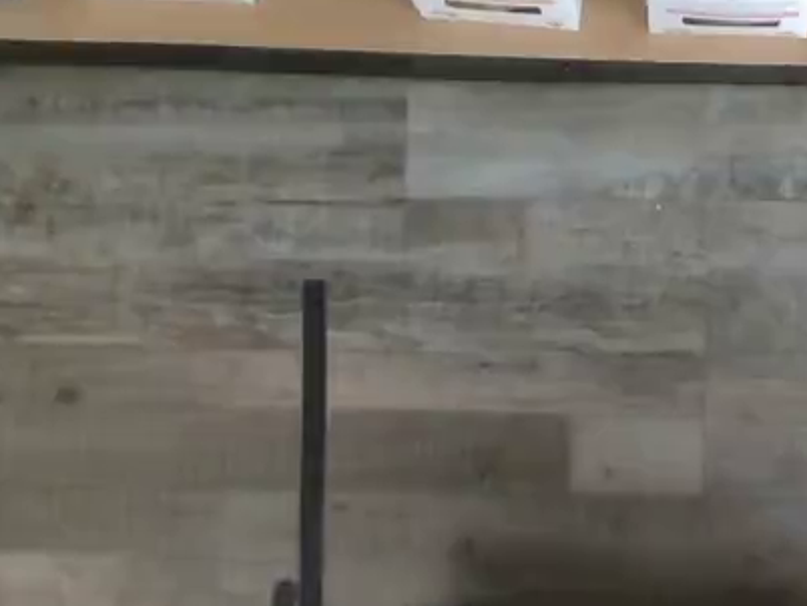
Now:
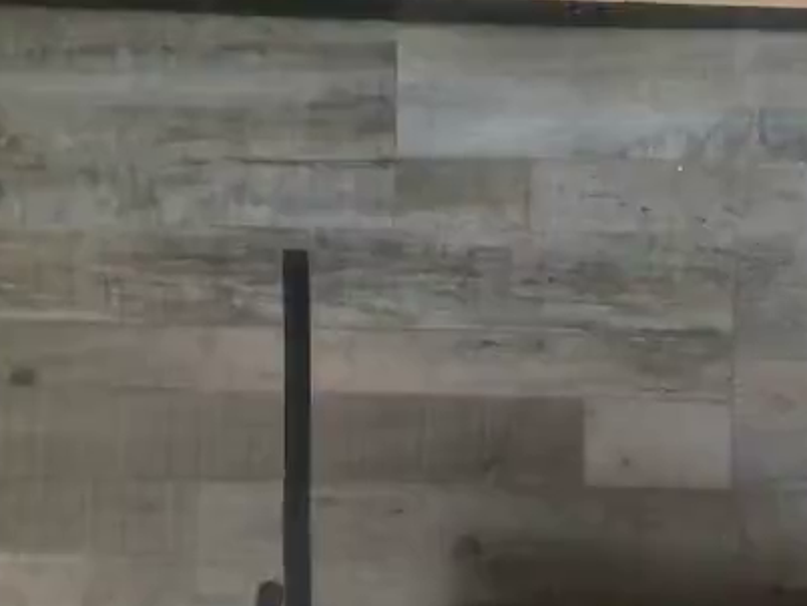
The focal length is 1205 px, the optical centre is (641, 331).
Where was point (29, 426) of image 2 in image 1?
[73, 439]
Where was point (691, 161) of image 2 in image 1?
[668, 201]
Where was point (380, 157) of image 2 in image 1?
[391, 198]
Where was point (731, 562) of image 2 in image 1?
[704, 562]
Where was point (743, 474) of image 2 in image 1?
[714, 482]
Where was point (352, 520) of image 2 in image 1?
[361, 524]
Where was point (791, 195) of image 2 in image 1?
[757, 232]
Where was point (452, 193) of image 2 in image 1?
[454, 230]
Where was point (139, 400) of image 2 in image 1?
[172, 415]
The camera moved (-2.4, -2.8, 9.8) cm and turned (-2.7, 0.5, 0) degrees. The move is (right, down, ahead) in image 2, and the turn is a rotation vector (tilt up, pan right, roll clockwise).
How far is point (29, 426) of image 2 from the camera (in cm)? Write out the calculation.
In image 1: (73, 439)
Lens distortion: small
Without the rotation = (73, 439) rotated by (2.7, -0.5, 0) degrees = (62, 382)
Shift in y = 382 - 426 = -44 px
Pixels from centre = 382 - 331 = 51 px
Depth = (focal length * move down - pixels from centre * move ahead) / shift = (1205 * (-2.8) - 51 * 9.8) / (-44) = (-3374 - 499.8) / (-44) = -3873.8 / (-44) = 88.0 cm
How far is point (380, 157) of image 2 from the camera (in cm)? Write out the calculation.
In image 1: (391, 198)
Lens distortion: small
Without the rotation = (391, 198) rotated by (2.7, -0.5, 0) degrees = (378, 140)
Shift in y = 140 - 157 = -17 px
Pixels from centre = 140 - 331 = -191 px
Depth = (focal length * move down - pixels from centre * move ahead) / shift = (1205 * (-2.8) - (-191) * 9.8) / (-17) = (-3374 - (-1871.8)) / (-17) = -1502.2 / (-17) = 88.4 cm
